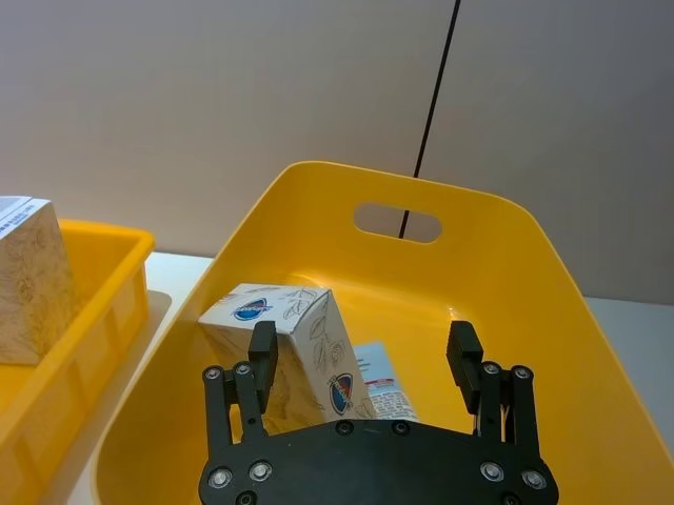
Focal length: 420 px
<question>From where this photo was taken, how far away is the small white leaf-patterned carton located at (290, 355)? I need it in inches.</question>
<answer>6.8</answer>
<question>i need the depth for the point at (498, 52)
I need it in inches.</question>
<answer>13.3</answer>
<question>depth of the deep yellow plastic bin located at (496, 253)
I need it in inches.</question>
<answer>14.0</answer>
<question>Which of the point at (295, 346) and the point at (86, 150) is the camera farther from?</question>
<answer>point at (86, 150)</answer>
